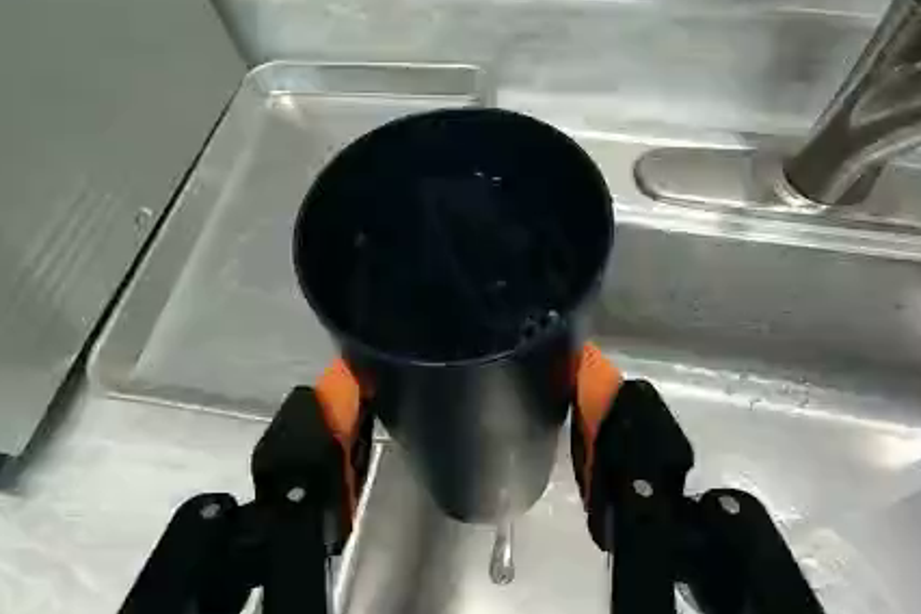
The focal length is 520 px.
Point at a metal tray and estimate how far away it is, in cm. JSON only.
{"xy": [212, 327], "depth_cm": 37.6}
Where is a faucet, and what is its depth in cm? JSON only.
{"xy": [913, 94], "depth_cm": 26.2}
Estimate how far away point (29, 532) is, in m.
0.32
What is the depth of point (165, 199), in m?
0.40
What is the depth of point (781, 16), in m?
0.37
